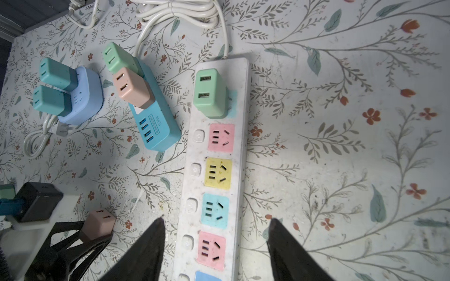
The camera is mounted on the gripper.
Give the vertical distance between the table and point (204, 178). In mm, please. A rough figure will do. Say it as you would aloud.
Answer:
Thirty millimetres
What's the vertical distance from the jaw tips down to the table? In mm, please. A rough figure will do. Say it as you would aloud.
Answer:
One hundred twenty-five millimetres
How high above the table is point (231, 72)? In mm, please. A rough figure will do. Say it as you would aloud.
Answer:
Thirty millimetres
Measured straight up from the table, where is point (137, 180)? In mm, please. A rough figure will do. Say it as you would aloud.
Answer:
Zero millimetres
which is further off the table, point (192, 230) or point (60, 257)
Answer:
Point (60, 257)
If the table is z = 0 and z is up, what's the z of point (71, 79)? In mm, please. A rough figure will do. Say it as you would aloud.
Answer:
Forty-three millimetres
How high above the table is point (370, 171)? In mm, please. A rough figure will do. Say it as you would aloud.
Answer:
Zero millimetres
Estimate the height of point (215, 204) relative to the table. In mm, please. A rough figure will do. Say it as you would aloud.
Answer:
Thirty millimetres
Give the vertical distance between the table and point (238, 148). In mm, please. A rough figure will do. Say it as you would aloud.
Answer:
Thirty millimetres
